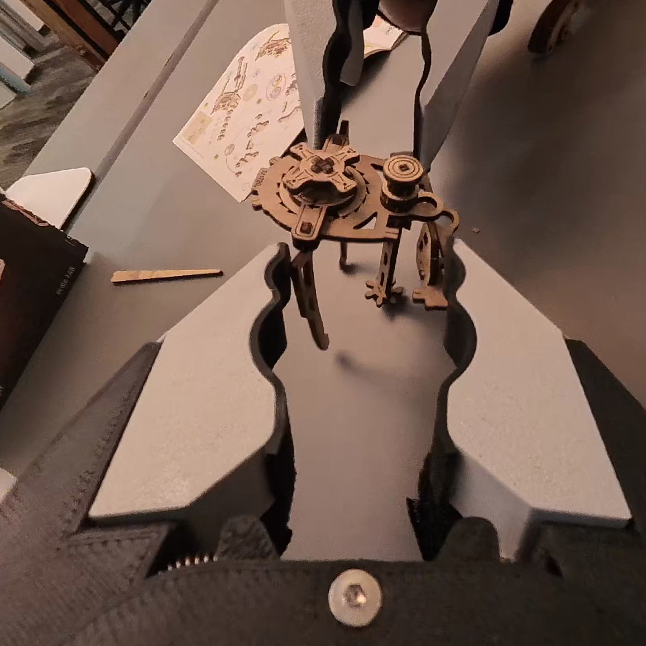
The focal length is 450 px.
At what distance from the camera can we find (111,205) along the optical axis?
397 mm

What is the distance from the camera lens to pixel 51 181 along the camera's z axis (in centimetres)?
47.9

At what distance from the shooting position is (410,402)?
186mm

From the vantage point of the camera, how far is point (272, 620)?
0.172ft

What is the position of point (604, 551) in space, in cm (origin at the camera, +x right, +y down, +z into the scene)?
(3.7, 2.9, 5.7)

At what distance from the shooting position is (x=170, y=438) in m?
0.078

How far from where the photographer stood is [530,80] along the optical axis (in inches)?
8.80

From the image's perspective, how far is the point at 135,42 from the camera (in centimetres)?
57.6

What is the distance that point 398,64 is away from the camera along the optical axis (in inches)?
11.29

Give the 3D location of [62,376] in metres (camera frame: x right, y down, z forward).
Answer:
(-0.166, 0.031, 0.319)

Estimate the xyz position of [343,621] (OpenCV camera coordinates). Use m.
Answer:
(0.003, 0.033, 0.054)

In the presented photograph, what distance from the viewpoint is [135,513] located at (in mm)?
68
